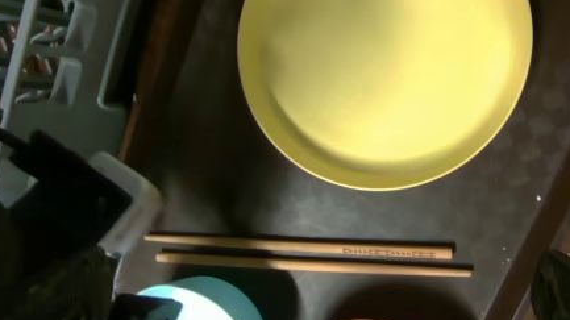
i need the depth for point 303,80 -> It's about 11.7 inches away.
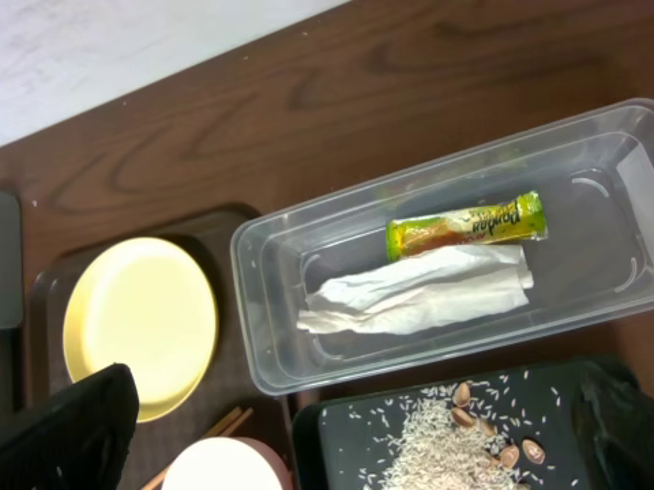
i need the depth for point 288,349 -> It's about 15.6 inches away.
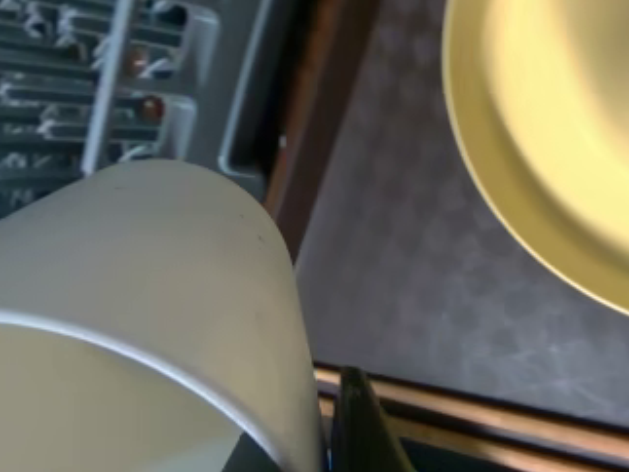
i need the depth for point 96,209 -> It's about 3.9 inches away.
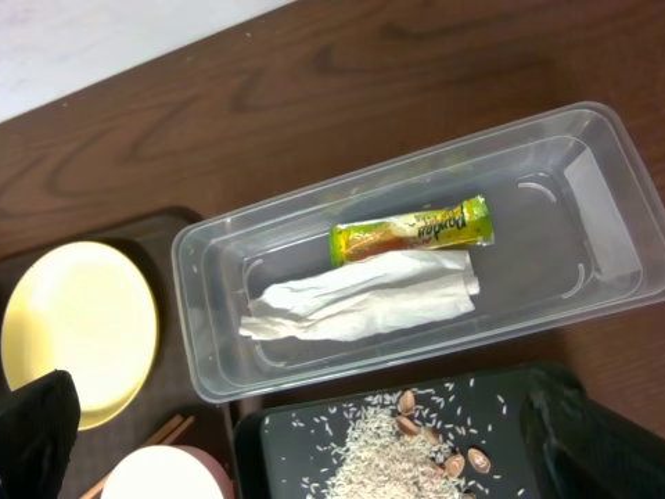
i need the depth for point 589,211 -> It's about 14.1 inches away.
